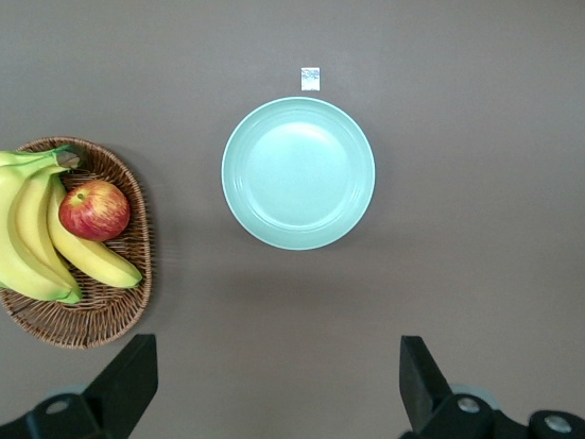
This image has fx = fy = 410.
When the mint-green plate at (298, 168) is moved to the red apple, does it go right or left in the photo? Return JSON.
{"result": "left"}
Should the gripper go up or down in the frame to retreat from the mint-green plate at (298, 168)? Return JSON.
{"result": "down"}
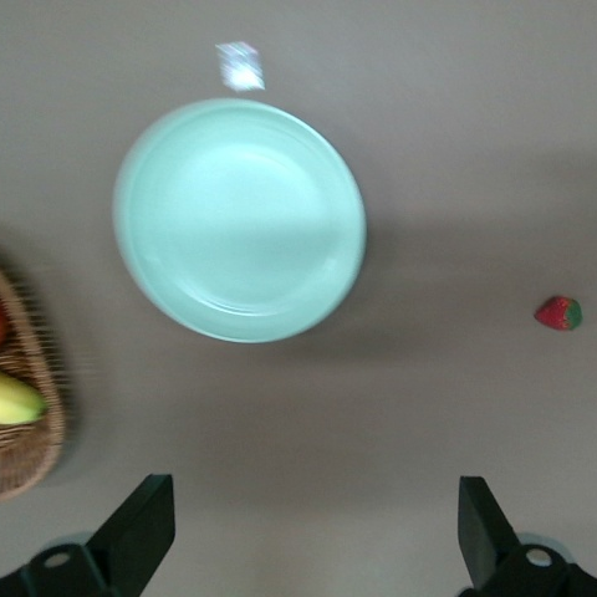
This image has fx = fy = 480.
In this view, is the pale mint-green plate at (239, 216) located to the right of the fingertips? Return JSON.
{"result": false}
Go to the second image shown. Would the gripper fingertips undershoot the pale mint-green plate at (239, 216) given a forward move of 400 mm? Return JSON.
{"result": false}
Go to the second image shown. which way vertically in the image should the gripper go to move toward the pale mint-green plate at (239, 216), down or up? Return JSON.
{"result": "up"}
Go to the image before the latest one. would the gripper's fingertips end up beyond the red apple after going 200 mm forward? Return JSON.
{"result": false}
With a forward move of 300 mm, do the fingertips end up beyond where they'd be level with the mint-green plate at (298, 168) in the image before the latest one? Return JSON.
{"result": false}
